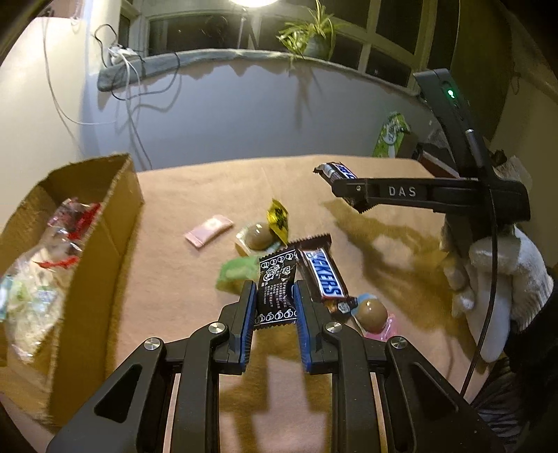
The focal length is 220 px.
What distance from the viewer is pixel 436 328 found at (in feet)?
0.489

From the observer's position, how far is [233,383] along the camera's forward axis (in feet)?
0.366

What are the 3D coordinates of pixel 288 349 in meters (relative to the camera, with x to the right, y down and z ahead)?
(0.009, 0.083, 0.134)

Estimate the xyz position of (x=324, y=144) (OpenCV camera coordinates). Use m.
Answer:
(0.199, -0.353, 0.801)

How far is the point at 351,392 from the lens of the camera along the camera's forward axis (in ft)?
0.147

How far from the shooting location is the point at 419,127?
87.1 centimetres

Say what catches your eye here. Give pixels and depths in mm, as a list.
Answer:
- green packet (235, 270): 167 mm
- green carton (392, 134): 759 mm
- open cardboard box (105, 223): 127 mm
- yellow packet (278, 220): 207 mm
- pink packet (208, 231): 199 mm

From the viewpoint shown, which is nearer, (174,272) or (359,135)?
(174,272)

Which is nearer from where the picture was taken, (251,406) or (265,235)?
(251,406)

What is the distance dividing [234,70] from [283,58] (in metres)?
0.157

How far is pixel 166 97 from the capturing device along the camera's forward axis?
487mm

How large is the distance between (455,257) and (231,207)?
22.7 centimetres

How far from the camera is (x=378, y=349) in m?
0.067

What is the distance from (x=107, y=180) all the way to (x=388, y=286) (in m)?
0.334

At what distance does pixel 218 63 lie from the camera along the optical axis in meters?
0.471

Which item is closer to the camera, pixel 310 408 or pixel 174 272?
pixel 310 408

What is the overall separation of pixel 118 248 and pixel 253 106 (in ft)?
2.046

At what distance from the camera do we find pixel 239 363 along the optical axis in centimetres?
6.4
